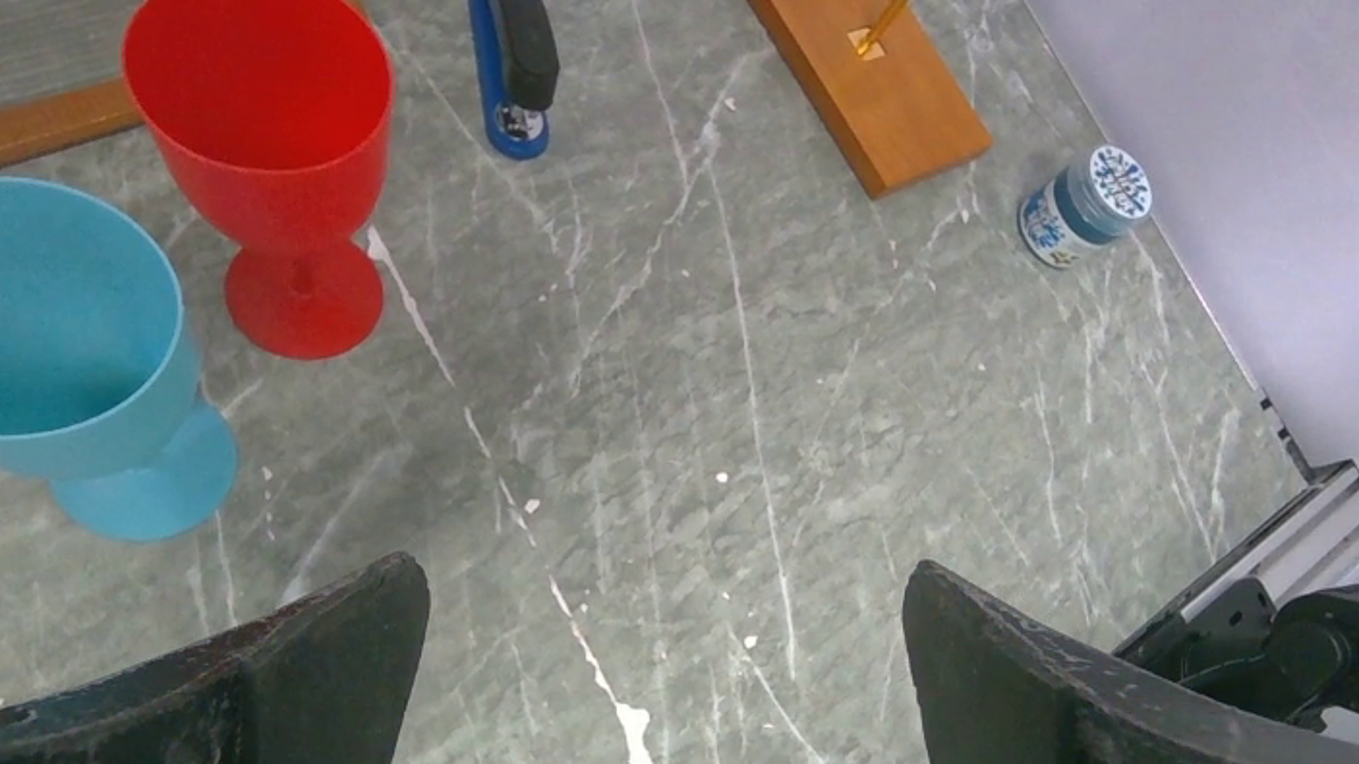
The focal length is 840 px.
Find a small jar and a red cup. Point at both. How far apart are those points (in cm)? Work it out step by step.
Small jar: pixel (1087, 207), depth: about 58.8 cm
Red cup: pixel (256, 76), depth: about 32.3 cm
Difference in the image plane: about 45.1 cm
Depth difference = 58.8 - 32.3 = 26.5 cm
Total distance = sqrt(difference in the image plane^2 + depth difference^2) = sqrt(45.1^2 + 26.5^2) = 52.3 cm
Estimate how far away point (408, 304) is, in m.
0.449
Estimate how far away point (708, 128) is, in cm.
55.6
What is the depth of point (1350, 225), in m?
0.643
